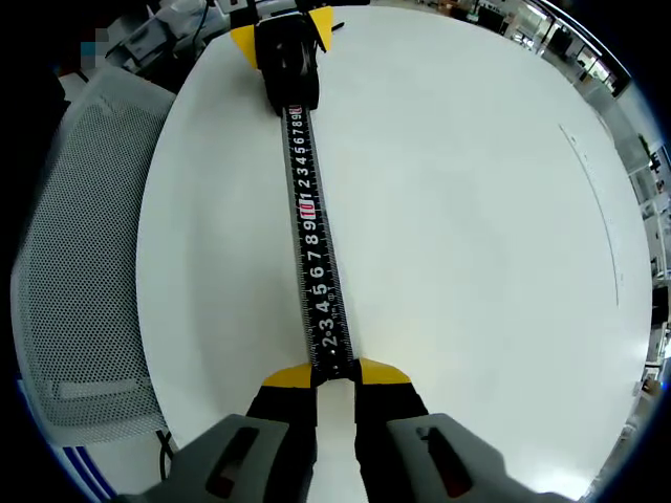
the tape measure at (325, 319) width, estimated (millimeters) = 22
